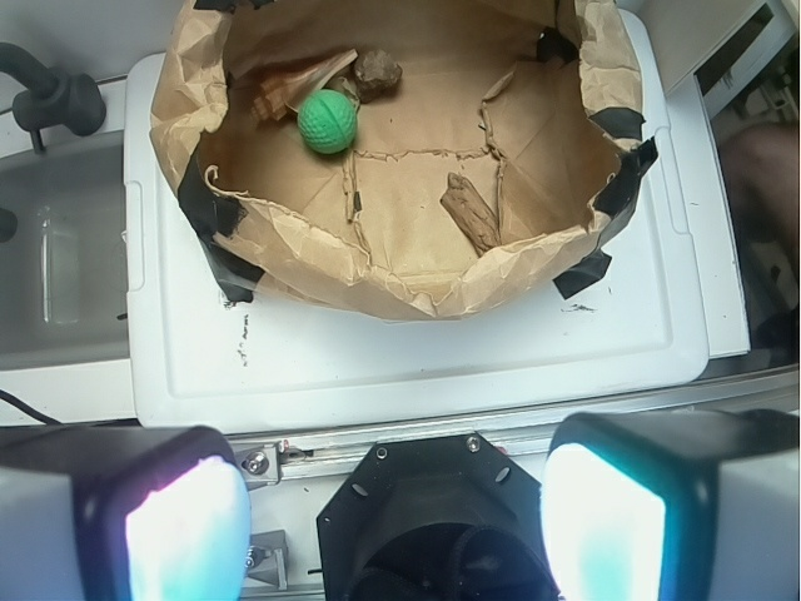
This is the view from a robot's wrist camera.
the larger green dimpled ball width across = 3.8 cm
